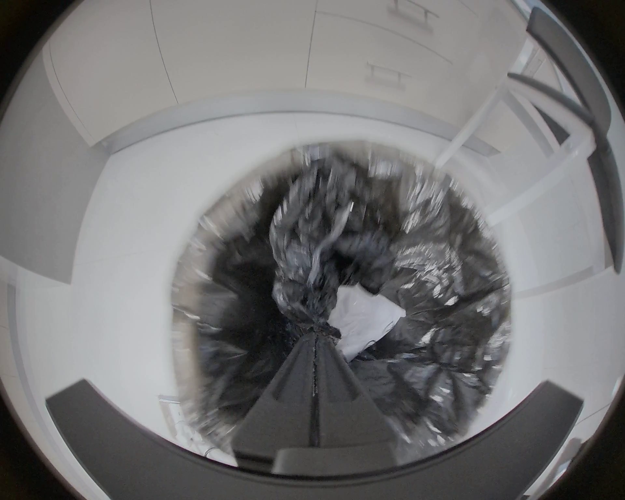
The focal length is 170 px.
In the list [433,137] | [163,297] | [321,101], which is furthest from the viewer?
[433,137]

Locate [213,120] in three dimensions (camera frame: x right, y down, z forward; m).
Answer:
(-0.328, -0.437, 0.426)

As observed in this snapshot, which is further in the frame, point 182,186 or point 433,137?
point 433,137

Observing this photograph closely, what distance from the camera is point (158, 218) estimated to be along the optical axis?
303mm

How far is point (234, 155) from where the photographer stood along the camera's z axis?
0.383 m

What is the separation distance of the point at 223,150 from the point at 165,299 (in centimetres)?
39.3

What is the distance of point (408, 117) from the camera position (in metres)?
0.524

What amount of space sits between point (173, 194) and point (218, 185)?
0.122m

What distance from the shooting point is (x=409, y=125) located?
56.7 centimetres

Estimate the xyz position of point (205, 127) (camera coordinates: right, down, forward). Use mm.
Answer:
(-343, -396, 410)

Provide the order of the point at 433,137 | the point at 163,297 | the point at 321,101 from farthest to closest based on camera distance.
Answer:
1. the point at 433,137
2. the point at 321,101
3. the point at 163,297

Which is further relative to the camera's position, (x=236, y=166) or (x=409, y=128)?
(x=409, y=128)

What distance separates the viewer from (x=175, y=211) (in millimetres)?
315

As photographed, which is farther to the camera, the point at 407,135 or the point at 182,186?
the point at 407,135

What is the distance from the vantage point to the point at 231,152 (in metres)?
0.386

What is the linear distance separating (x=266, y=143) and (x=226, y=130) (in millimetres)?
153

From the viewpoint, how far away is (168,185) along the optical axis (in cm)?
33.2

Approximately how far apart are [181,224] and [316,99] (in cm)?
56.3

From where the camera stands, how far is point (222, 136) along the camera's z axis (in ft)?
1.319

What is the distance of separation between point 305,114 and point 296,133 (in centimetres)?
12.9

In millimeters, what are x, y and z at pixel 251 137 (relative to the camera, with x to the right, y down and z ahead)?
(-172, -324, 411)

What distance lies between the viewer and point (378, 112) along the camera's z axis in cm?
51.2

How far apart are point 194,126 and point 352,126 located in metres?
0.533
